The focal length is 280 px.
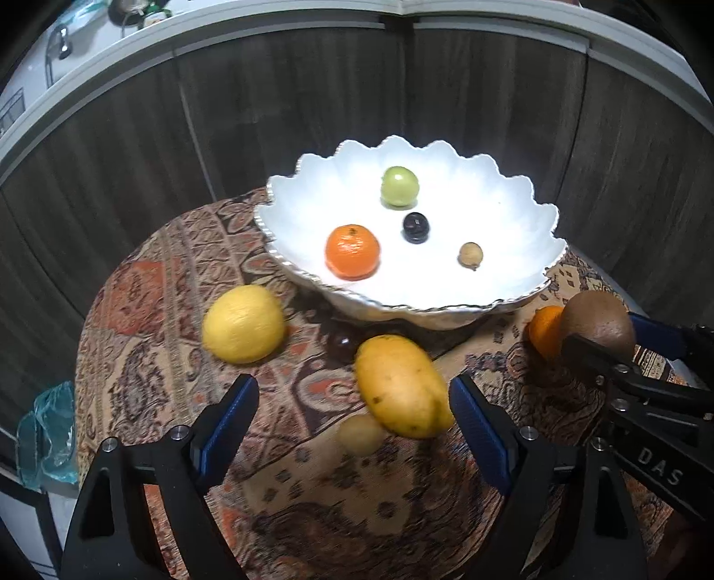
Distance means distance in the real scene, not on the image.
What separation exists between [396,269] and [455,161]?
185mm

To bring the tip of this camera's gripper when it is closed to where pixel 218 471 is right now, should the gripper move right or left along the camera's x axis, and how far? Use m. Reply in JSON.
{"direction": "left", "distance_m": 0.042}

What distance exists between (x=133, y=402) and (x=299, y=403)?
0.154 metres

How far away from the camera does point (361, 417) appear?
0.498 ft

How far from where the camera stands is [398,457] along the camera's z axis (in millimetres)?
151

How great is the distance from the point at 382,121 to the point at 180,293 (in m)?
0.532

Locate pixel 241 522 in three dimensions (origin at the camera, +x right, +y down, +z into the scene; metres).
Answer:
(-0.070, 0.137, 0.119)

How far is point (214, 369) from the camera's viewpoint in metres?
0.194

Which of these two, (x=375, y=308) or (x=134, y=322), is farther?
(x=134, y=322)

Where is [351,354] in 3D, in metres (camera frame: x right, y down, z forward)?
(-0.002, 0.035, 0.187)

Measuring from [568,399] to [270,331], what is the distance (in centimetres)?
23.2

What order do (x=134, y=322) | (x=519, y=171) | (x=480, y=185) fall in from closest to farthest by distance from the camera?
(x=134, y=322), (x=480, y=185), (x=519, y=171)

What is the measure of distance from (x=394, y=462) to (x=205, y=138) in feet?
1.676

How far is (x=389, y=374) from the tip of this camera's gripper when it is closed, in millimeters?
32

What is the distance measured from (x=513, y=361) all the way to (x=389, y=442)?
114 millimetres

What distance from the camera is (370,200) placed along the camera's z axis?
0.321 m

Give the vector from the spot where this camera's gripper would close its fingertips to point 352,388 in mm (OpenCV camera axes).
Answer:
(-1, 24, 54)

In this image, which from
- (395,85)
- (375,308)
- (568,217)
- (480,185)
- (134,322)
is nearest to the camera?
(375,308)

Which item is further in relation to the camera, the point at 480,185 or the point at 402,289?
the point at 480,185

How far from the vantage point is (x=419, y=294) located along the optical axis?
22.5cm

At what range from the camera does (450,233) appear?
27.8cm

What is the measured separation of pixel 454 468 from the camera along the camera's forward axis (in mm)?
141

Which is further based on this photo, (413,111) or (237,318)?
(413,111)

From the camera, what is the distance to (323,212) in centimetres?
29.5

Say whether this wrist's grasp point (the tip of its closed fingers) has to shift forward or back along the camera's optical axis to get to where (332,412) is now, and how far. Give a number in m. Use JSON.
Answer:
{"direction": "forward", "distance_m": 0.042}

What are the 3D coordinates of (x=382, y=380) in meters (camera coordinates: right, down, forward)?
(0.016, 0.045, 0.154)

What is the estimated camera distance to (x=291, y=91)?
37.3 cm
